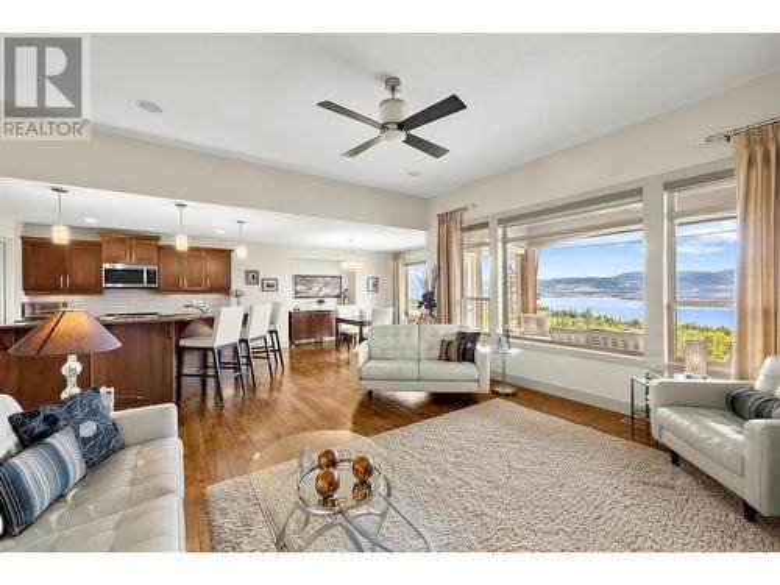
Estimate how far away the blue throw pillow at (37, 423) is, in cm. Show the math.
Endpoints: (14, 433), (61, 410)
Real size ≈ 23.1 cm
Size in the image = √((61 - 14)² + (433 - 410)²) = 52 px
Focal length ≈ 320 px
Distance = focal length · real size / size in the image = 320 · 23.1 / 52 = 142.2 cm
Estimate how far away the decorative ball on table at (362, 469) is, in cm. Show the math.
Endpoints: (363, 455), (363, 483)
Real size ≈ 12.9 cm
Size in the image = 483 - 455 = 28 px
Distance = focal length · real size / size in the image = 320 · 12.9 / 28 = 147.4 cm
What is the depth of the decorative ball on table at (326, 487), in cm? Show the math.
Endpoints: (327, 468), (327, 506)
Real size ≈ 16.4 cm
Size in the image = 506 - 468 = 38 px
Distance = focal length · real size / size in the image = 320 · 16.4 / 38 = 138.1 cm
